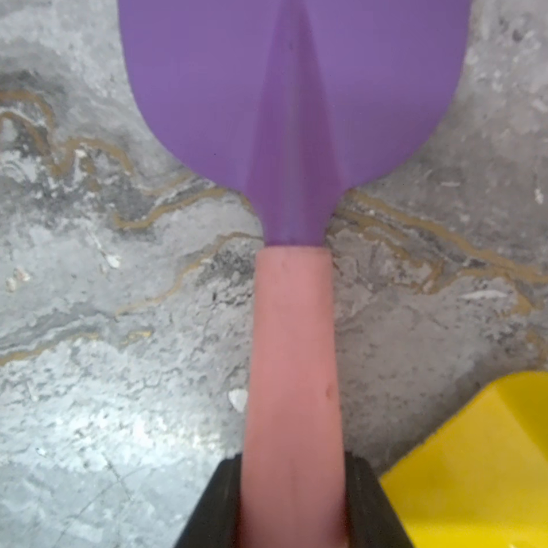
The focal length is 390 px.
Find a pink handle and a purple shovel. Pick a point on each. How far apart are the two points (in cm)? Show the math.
Pink handle: at (292, 528), depth ~ 6.7 cm
Purple shovel: at (296, 25), depth ~ 8.3 cm
Gap across the image ~ 9.1 cm
Depth gap = 8.3 - 6.7 = 1.6 cm
Total distance = sqrt(gap across the image**2 + depth gap**2) = sqrt(9.1**2 + 1.6**2) = 9.2 cm
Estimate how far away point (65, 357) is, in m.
0.105
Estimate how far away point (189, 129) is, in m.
0.090
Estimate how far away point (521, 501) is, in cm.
10.0
